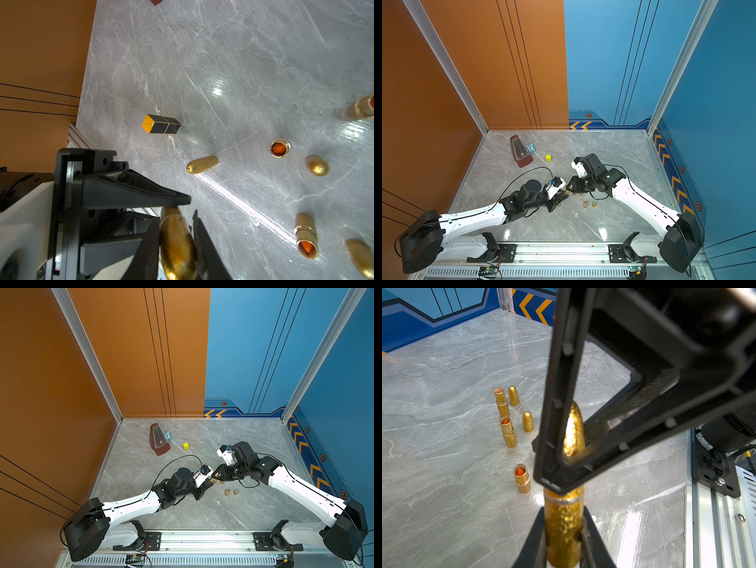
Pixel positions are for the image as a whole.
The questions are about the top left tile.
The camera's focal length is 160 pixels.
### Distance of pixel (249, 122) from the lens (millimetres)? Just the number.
238

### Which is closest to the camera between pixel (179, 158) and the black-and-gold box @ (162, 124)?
black-and-gold box @ (162, 124)

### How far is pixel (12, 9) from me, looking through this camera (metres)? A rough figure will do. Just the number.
0.37

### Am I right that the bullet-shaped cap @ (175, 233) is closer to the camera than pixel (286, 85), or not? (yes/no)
Yes.

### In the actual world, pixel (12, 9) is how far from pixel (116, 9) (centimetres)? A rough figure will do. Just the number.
26

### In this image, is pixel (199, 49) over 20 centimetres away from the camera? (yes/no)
Yes.

